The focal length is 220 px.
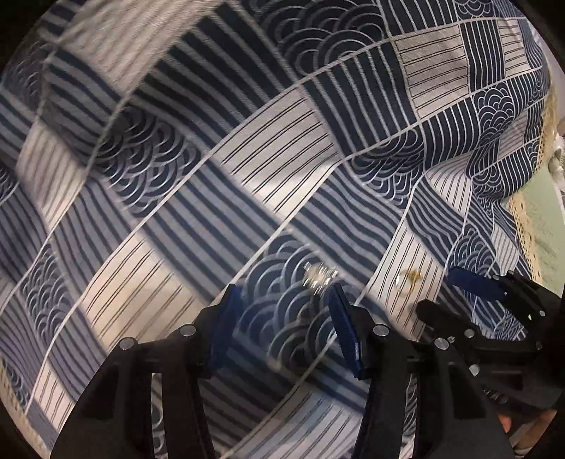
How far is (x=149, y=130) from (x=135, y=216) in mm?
60

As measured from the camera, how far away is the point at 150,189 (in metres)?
0.132

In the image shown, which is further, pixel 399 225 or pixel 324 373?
pixel 399 225

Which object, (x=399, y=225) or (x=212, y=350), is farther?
(x=399, y=225)

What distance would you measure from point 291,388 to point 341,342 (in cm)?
5.7

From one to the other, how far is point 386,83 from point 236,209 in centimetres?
14.1

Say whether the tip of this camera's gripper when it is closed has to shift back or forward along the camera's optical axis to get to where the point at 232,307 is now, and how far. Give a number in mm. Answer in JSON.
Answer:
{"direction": "back", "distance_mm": 28}

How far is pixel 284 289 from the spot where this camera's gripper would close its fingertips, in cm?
0.2

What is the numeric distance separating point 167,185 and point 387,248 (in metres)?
0.169

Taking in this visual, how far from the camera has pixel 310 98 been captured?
0.120 meters

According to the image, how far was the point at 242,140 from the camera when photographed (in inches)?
5.33

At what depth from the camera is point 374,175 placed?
0.573 feet

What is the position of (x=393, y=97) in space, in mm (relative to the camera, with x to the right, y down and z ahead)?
(83, -101, 121)

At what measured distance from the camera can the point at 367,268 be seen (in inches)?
5.75

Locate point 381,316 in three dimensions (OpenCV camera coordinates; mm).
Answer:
(72, 58, 136)

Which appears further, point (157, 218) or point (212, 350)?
point (157, 218)

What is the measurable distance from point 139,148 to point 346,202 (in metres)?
0.159

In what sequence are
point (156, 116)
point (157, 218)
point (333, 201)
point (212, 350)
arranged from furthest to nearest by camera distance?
point (333, 201) → point (157, 218) → point (156, 116) → point (212, 350)

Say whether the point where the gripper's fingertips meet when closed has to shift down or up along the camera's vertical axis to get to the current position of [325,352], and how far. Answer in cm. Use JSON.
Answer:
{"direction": "down", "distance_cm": 4.1}

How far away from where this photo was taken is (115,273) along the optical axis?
0.112 meters

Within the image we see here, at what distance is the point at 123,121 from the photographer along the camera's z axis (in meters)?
0.095

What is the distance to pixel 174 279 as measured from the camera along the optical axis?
0.121 m

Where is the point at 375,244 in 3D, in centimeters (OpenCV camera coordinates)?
(7.1, 0.8, 15.3)

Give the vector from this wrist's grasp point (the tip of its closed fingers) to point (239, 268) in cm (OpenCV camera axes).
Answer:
(-2.5, -1.4, 0.1)

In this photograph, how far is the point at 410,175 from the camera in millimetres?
184

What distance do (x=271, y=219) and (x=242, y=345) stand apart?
0.273 feet

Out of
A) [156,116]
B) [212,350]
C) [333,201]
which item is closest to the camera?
[212,350]
